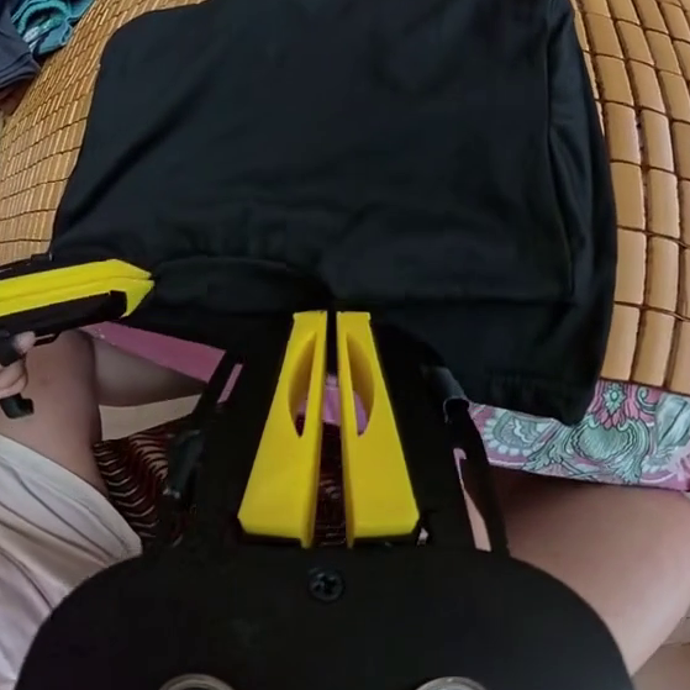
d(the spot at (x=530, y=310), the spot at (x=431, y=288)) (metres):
0.053
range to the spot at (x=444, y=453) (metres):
0.073
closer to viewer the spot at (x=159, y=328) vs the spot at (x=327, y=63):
spot at (x=327, y=63)
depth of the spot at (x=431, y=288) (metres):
0.172
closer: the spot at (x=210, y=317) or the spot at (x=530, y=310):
spot at (x=530, y=310)
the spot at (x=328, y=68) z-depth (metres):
0.184
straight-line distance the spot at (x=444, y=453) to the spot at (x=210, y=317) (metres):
0.197
